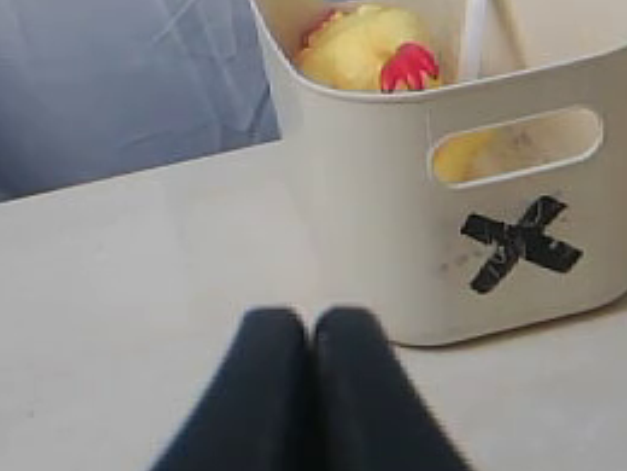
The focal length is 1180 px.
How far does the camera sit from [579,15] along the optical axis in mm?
636

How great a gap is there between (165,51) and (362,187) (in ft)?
1.379

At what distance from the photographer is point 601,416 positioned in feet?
1.746

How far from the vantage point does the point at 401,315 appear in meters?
0.571

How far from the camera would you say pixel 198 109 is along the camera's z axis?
3.101 feet

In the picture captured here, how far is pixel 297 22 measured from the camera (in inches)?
28.06

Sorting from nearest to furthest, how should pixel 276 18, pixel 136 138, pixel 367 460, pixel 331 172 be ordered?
pixel 367 460, pixel 331 172, pixel 276 18, pixel 136 138

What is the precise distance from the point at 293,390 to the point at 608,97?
44.1 cm

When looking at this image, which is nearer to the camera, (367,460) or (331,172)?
(367,460)

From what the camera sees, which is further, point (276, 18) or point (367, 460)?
point (276, 18)

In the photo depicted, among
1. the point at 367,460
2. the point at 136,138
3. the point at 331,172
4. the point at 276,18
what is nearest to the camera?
the point at 367,460

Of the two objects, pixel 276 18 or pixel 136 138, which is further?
pixel 136 138

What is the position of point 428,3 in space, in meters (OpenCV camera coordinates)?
(0.072, -0.145, 0.737)

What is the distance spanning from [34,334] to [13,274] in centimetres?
6.5

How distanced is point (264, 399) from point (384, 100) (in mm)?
404

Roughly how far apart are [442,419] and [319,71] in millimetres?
201

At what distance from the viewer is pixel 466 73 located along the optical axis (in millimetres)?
752

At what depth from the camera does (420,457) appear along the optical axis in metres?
0.090

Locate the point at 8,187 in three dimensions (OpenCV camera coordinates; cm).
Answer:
(-26.2, -4.2, 102.2)

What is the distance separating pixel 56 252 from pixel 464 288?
0.263 meters

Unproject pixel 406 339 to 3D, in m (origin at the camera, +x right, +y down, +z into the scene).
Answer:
(0.044, 0.049, 0.580)

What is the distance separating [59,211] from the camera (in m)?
0.743

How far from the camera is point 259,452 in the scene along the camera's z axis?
9.0 centimetres
